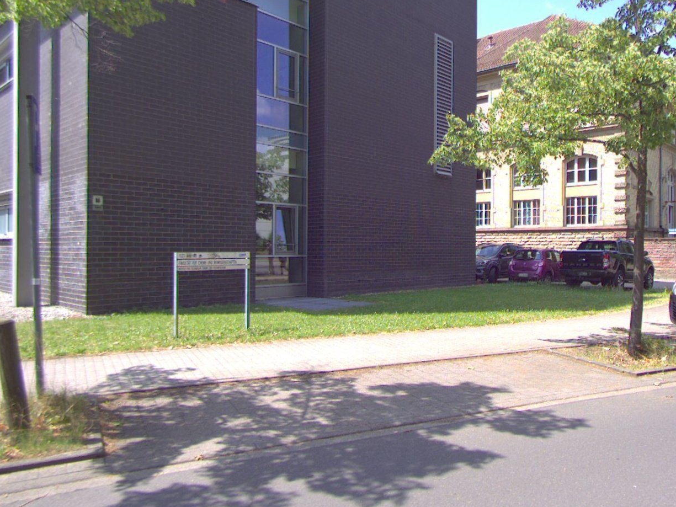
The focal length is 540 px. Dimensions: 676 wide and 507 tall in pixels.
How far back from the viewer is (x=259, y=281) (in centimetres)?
1472

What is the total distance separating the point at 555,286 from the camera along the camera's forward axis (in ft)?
56.1

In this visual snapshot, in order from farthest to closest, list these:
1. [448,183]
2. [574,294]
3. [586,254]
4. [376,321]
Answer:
[448,183] → [586,254] → [574,294] → [376,321]

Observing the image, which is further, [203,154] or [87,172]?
[203,154]

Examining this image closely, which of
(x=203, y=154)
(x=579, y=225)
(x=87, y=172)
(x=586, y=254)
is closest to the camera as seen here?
(x=87, y=172)

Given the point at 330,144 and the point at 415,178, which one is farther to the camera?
the point at 415,178

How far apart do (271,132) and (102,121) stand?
4.73 metres

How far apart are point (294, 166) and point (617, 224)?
847 inches

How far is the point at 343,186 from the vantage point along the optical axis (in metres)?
15.6

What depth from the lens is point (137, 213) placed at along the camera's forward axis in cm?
1168

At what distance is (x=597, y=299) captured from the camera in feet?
42.1

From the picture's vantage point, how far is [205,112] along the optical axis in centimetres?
1264

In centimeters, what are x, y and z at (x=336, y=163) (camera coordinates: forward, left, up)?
(1544, 1, 245)

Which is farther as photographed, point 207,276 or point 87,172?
point 207,276

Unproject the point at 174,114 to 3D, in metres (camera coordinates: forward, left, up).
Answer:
(12.18, 3.55, 2.92)

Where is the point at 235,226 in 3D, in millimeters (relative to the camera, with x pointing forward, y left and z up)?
(13231, 2423, 619)

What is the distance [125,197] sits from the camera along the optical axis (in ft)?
37.7

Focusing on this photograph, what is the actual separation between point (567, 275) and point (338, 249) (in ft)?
28.5

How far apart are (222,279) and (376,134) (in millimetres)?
6551

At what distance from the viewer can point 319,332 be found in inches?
341

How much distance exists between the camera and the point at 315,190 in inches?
599

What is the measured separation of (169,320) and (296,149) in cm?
760

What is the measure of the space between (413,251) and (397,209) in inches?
60.6
